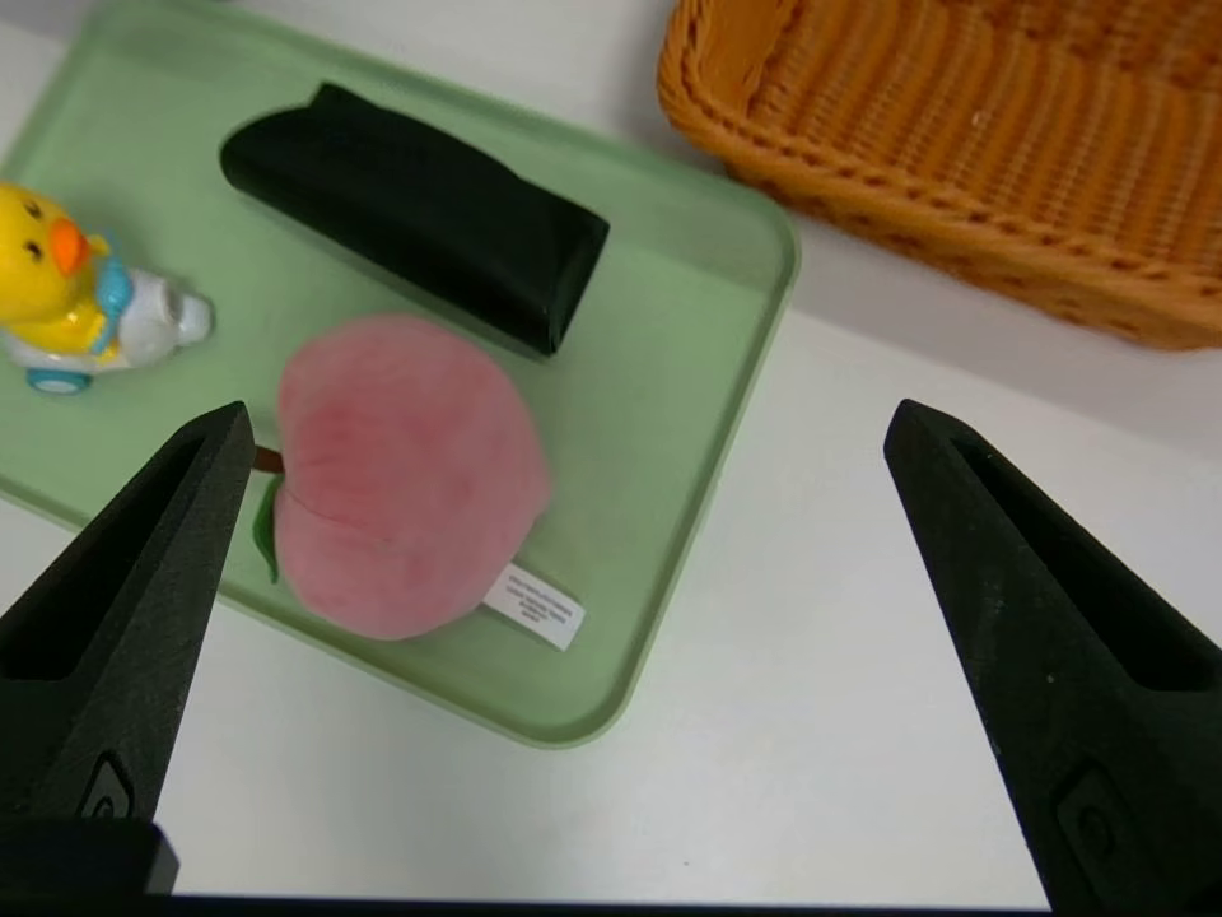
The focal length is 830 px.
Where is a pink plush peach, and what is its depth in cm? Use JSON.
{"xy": [413, 498], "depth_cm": 29.7}
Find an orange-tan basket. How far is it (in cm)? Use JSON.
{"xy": [1052, 142], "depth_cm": 37.9}
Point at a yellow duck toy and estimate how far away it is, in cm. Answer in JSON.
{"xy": [89, 316], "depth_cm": 34.4}
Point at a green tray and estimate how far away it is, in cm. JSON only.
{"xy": [180, 68], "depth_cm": 42.9}
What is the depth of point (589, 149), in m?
0.40
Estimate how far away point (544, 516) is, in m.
0.37
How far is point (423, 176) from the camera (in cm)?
36.4
